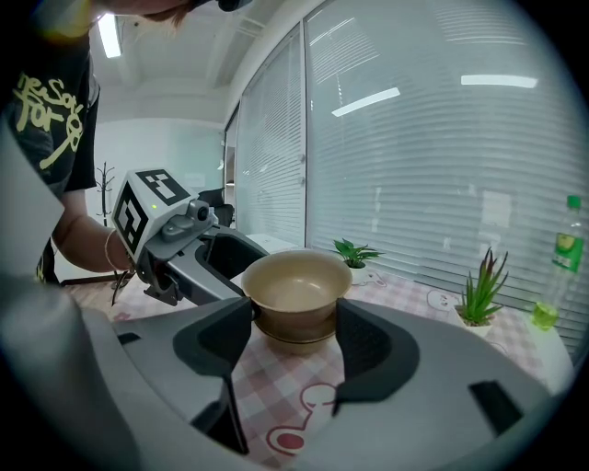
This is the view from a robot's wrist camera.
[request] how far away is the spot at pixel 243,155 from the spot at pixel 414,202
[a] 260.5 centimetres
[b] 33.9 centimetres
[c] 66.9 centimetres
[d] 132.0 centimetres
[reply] d
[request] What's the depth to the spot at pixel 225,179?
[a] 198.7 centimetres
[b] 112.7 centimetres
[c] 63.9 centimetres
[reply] a
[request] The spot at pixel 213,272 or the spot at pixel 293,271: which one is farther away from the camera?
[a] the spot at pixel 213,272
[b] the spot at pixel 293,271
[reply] b
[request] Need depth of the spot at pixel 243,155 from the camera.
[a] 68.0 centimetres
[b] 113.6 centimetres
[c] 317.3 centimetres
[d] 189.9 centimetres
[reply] b
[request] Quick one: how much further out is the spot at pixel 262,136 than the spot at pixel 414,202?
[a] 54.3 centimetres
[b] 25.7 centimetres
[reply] a
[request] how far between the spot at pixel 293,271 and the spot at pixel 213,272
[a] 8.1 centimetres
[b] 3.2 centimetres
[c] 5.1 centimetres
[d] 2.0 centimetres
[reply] a
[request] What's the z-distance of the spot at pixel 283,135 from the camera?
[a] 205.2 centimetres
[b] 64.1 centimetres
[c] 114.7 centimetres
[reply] b
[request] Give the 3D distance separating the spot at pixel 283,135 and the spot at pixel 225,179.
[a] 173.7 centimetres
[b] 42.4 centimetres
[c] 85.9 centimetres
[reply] a
